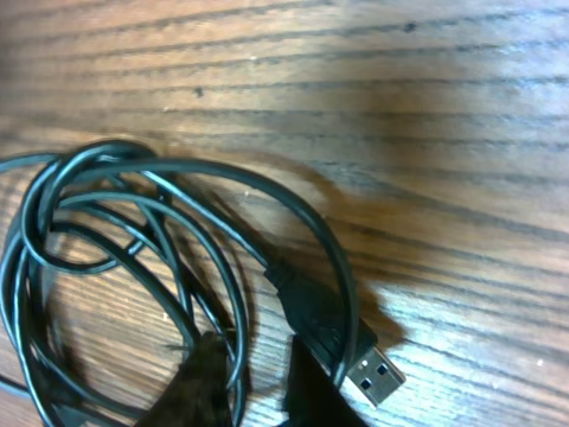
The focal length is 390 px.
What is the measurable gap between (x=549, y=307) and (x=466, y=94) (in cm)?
5.8

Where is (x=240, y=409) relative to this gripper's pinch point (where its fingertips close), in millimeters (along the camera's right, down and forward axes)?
(-10, 34, 38)

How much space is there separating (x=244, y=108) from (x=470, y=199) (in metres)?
0.065

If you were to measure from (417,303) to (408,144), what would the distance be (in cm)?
4.4

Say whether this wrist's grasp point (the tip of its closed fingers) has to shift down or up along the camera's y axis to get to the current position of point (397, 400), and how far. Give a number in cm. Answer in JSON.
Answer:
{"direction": "down", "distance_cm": 2.3}

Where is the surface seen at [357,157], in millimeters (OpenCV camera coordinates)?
(19, -15, 105)

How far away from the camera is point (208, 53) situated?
0.359ft

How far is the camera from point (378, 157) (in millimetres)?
103

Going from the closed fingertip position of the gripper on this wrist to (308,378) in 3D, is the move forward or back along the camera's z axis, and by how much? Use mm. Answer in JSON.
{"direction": "back", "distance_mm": 25}

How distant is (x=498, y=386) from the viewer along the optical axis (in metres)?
0.109

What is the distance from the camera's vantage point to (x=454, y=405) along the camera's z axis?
0.115 m

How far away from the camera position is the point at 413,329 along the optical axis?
11.2 centimetres

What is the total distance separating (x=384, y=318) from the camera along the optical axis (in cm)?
11.4

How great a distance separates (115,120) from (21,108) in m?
0.043

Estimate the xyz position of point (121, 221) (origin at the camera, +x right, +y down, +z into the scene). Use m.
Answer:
(-0.054, 0.003, 0.125)

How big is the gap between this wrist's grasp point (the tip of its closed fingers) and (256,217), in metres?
0.041

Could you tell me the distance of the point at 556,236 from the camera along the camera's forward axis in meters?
0.096

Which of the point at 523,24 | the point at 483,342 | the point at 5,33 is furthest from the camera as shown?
the point at 5,33

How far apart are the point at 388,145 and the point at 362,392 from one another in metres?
0.069

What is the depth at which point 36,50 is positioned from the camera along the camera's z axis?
4.98 inches

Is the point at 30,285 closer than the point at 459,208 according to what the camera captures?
No

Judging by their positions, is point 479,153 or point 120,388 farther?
point 120,388

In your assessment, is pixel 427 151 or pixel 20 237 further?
pixel 20 237

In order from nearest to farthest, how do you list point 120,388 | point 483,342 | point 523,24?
point 523,24 < point 483,342 < point 120,388

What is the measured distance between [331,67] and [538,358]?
0.308ft

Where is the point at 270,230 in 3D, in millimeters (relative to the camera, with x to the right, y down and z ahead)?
(-4, 5, 118)

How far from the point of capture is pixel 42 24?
0.123 m
